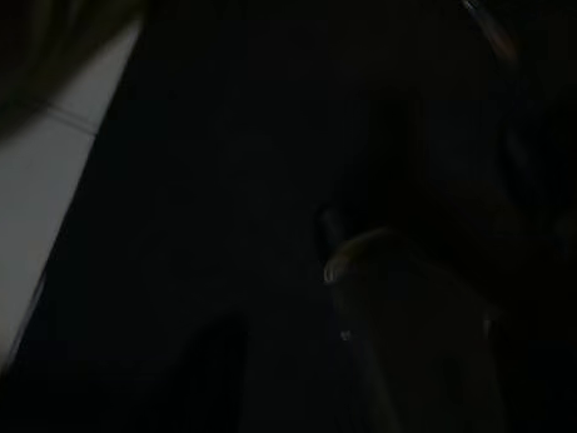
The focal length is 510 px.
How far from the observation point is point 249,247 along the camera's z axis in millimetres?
633

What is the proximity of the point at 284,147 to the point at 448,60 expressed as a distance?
0.727 feet

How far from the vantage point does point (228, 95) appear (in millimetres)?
624

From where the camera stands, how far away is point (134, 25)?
61.4 cm

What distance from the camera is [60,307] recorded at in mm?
655

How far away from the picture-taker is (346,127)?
61.8 centimetres

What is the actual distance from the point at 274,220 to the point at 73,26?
31.0cm

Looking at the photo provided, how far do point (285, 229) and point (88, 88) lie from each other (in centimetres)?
28.6

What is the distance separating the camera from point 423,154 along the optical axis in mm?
614

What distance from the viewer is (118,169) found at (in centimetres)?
64.1

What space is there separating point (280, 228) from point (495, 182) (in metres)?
0.267

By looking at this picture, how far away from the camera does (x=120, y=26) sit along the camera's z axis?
0.614 m

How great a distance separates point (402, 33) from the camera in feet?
1.987

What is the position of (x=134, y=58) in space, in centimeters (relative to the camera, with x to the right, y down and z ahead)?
(-17.8, -18.4, 62.2)

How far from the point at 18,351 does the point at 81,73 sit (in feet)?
1.152

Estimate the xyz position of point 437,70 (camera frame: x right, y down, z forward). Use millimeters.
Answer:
(178, -174, 606)

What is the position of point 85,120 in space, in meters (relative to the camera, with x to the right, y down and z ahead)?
(-0.240, -0.113, 0.636)

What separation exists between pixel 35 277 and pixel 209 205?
23.4 centimetres
